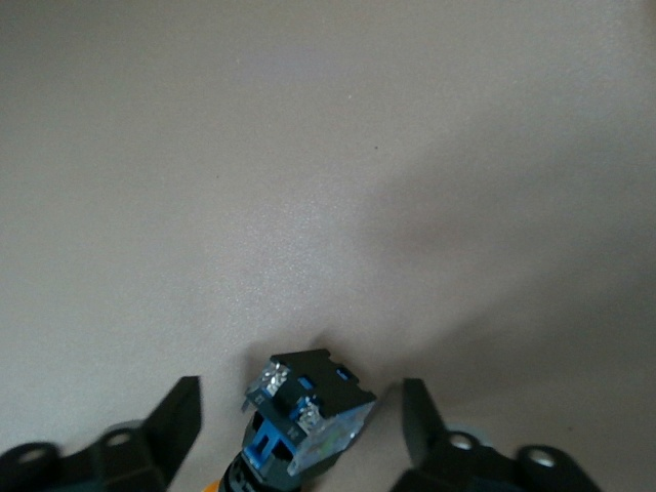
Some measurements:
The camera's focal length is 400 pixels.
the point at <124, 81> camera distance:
18.4 cm
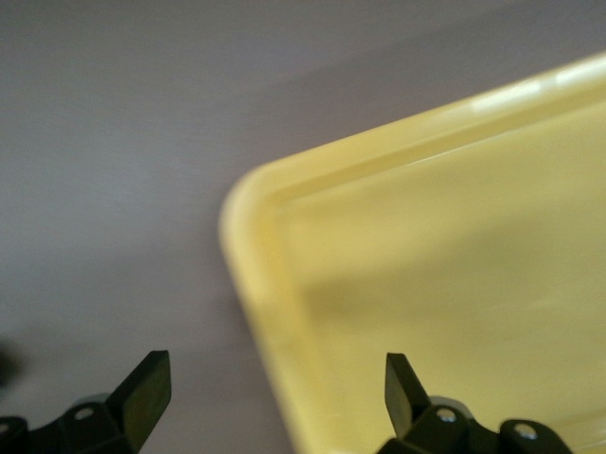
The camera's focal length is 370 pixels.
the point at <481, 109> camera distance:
18.4 cm
